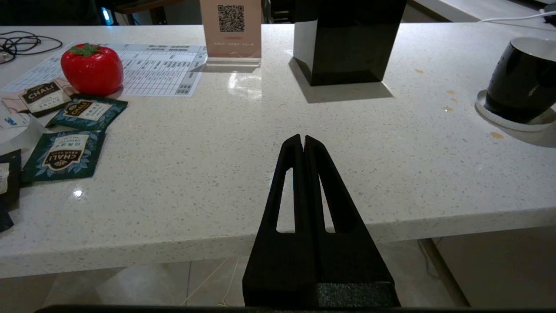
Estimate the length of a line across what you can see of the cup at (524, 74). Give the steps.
Actual size ~ 12.0 cm
Edges: (517, 121), (530, 37)
Apparent size = sqrt((530 - 517)**2 + (121 - 37)**2) = 85 px
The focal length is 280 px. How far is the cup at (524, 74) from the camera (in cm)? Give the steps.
Distance from the camera = focal length * actual size / apparent size = 280 * 12.0 / 85 = 39.5 cm
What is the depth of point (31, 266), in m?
0.264
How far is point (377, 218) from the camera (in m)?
0.288
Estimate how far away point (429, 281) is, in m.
1.109
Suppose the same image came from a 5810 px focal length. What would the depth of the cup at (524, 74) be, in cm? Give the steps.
Distance from the camera = focal length * actual size / apparent size = 5810 * 12.0 / 85 = 820.2 cm
